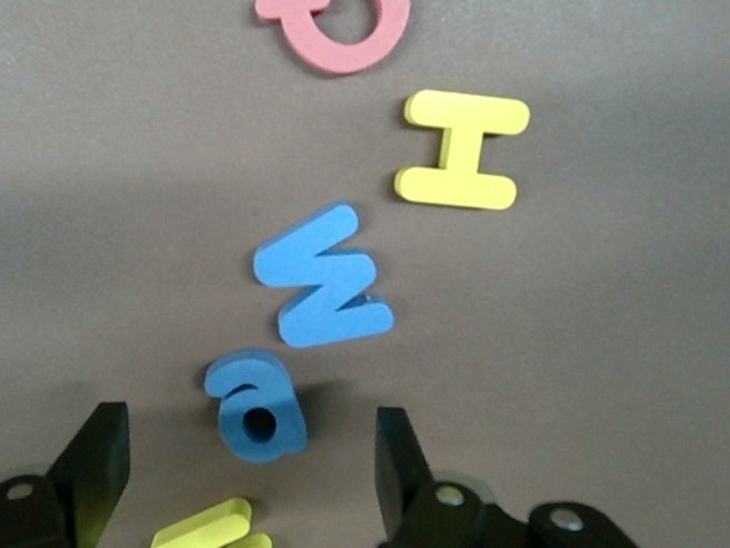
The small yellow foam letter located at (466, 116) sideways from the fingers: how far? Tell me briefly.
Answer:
Around 5.7 cm to the right.
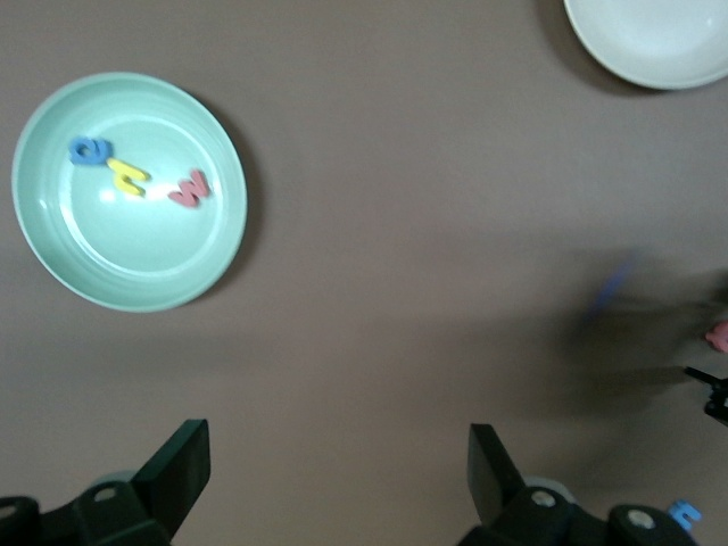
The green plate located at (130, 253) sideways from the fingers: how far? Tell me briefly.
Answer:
Around 20.7 cm to the left.
